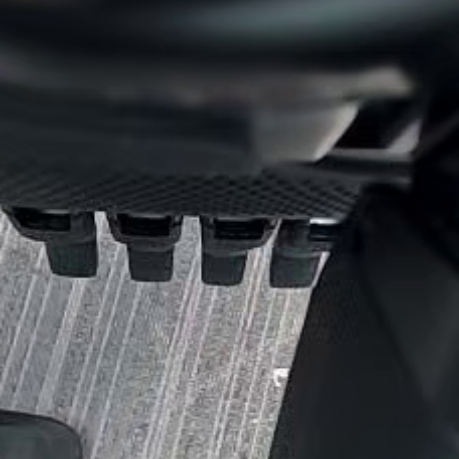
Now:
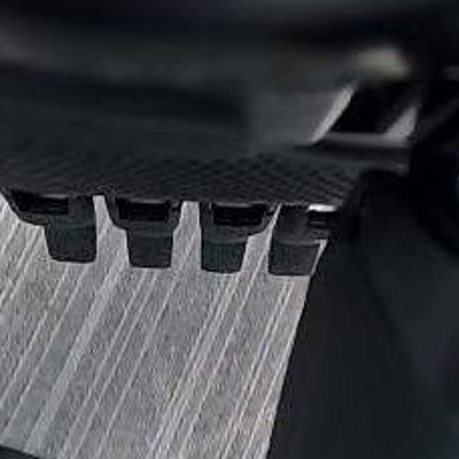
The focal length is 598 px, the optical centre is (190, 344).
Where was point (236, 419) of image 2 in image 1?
[238, 354]
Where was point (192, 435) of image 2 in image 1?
[197, 376]
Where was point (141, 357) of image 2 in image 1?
[136, 307]
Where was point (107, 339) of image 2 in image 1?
[98, 293]
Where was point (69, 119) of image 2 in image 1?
on the gripper
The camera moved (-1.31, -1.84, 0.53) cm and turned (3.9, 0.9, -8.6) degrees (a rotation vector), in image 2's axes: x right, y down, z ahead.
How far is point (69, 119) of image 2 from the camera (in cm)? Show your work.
Same point in image 1: it moves with the camera, so can't triangulate
Depth by eye ≈ 5.6 cm
